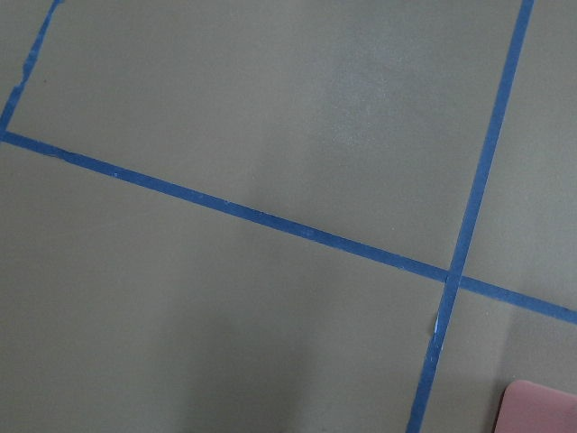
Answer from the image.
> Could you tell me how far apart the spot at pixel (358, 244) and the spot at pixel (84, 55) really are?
The vector from the spot at pixel (358, 244) to the spot at pixel (84, 55) has a length of 28.8cm.
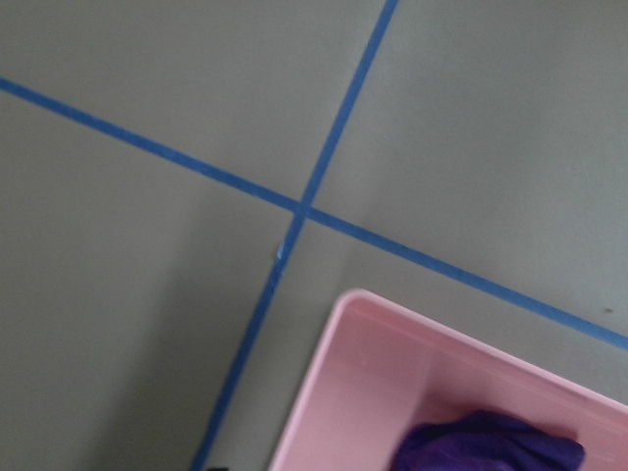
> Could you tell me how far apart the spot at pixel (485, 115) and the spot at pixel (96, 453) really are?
The vector from the spot at pixel (485, 115) to the spot at pixel (96, 453) has a length of 41.3cm.
